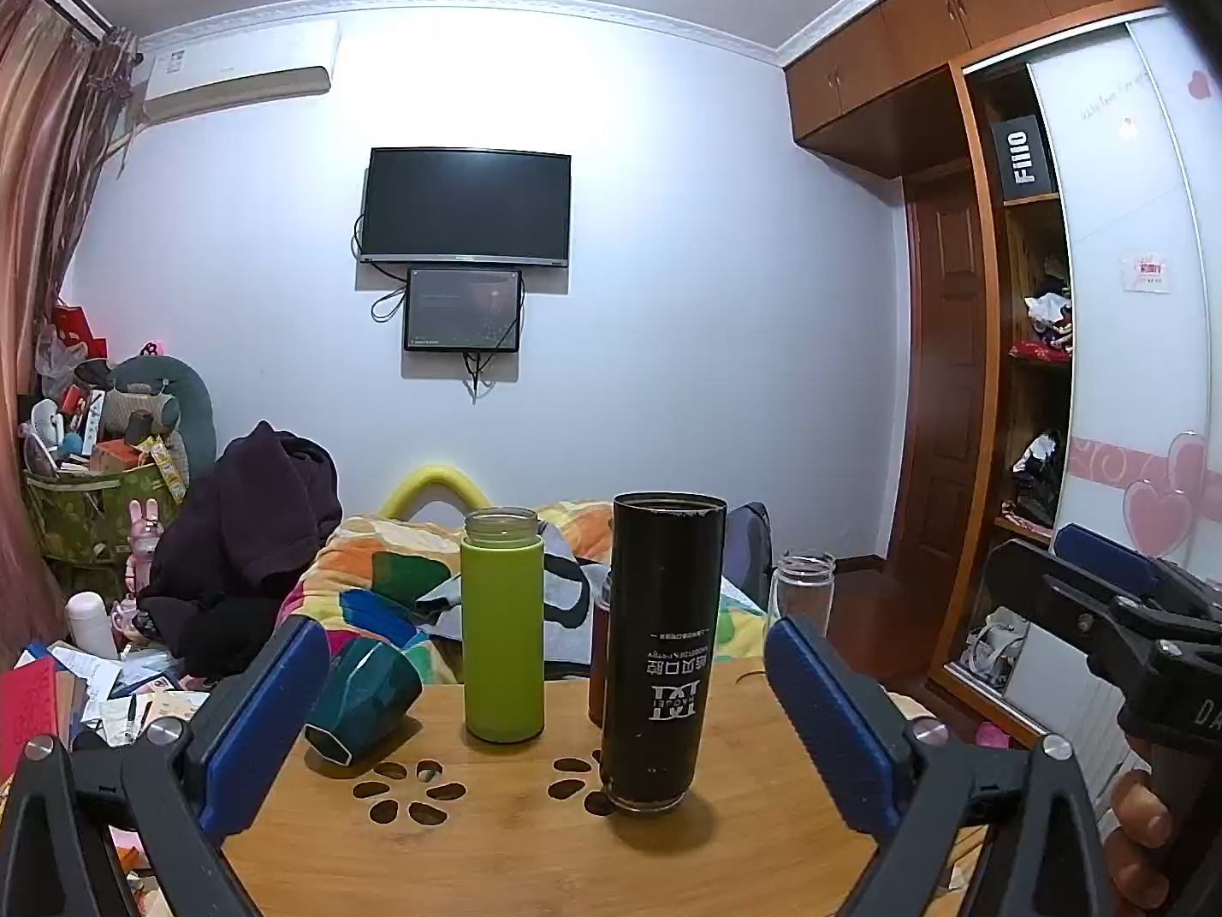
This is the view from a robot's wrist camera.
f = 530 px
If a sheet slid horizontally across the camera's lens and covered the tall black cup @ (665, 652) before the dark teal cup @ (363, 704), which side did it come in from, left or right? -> Right
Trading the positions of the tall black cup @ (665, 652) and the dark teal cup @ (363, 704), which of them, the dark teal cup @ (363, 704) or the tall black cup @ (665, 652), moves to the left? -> The tall black cup
